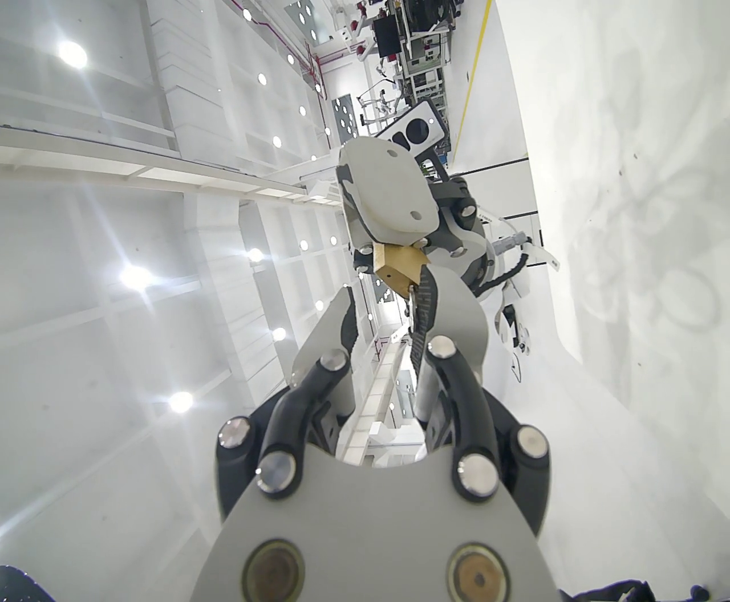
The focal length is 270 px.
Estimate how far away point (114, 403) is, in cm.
268.5
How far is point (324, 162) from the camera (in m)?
5.669
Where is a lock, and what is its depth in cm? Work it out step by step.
Pixel: (400, 267)
Endpoints: (384, 282), (409, 246)
Apparent size = sqrt((409 - 384)^2 + (282 - 246)^2) = 44 px
Actual size ≈ 2.9 cm
Distance from the camera = focal length * actual size / apparent size = 270 * 2.9 / 44 = 17.8 cm
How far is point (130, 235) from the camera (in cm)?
310.8
